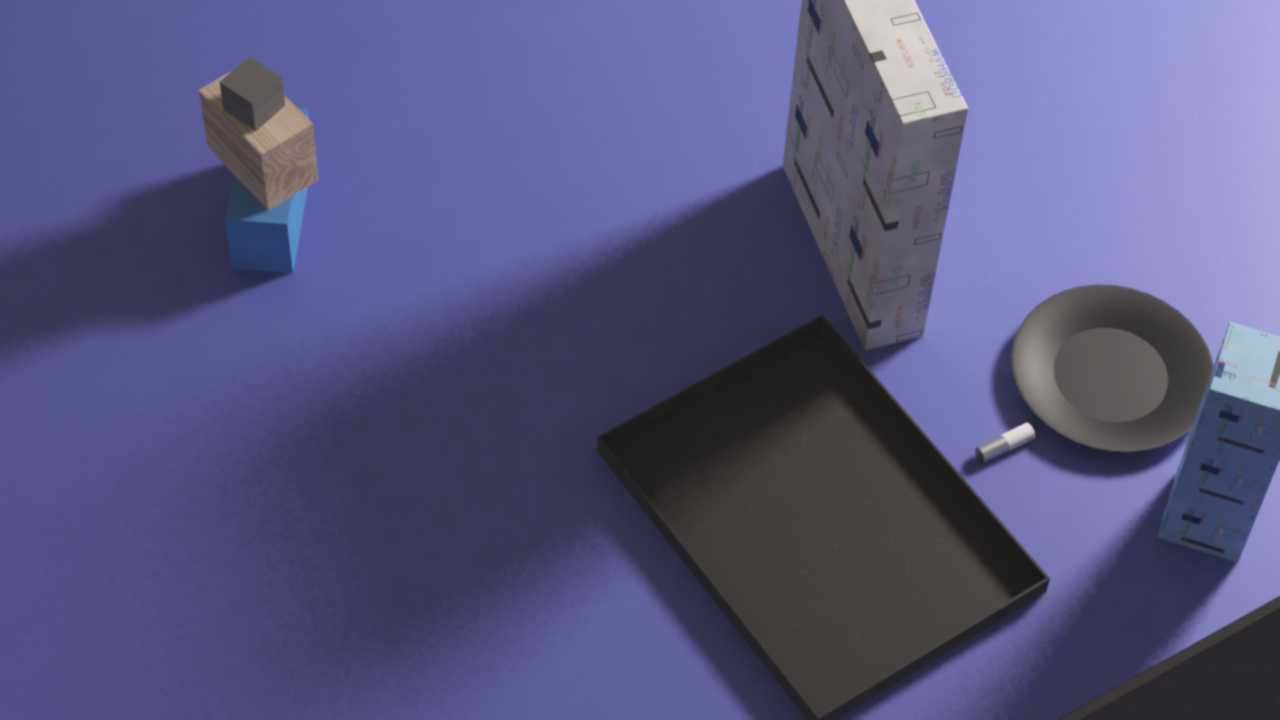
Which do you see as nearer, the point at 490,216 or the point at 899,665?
the point at 899,665

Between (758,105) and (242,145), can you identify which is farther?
(758,105)

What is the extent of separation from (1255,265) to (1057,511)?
0.32 meters

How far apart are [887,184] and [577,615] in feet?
1.36

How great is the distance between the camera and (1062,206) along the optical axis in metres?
2.43

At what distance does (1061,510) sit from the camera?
2.25m

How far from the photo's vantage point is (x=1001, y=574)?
2214 mm

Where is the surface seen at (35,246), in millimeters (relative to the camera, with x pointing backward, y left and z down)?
(-2373, 515, -97)

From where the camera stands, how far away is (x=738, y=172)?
2.44 m

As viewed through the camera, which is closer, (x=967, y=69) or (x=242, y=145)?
(x=242, y=145)

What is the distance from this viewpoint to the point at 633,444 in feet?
7.46

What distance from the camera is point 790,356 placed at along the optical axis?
2328mm

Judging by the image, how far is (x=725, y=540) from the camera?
2.22 m

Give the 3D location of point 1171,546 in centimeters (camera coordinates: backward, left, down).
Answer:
(-223.7, -42.7, 15.0)

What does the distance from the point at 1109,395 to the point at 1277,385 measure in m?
0.26

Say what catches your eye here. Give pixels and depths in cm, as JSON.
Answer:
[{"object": "block", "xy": [252, 93], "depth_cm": 224.6}, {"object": "plate", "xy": [1111, 367], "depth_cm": 233.1}]

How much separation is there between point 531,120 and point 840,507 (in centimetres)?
47.6

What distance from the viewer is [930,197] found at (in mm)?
2184
